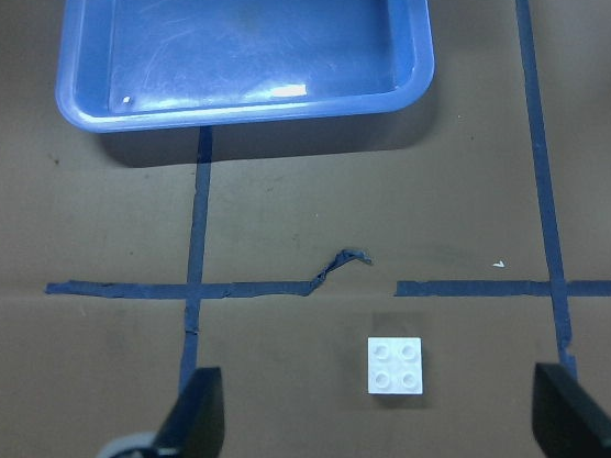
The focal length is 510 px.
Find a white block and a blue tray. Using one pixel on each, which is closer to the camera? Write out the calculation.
White block: pixel (395, 359), depth ≈ 30.4 cm
Blue tray: pixel (197, 26), depth ≈ 39.8 cm
Comparison: 30.4 < 39.8
Answer: white block
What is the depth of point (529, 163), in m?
0.355
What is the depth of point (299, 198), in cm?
35.5
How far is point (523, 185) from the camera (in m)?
0.351
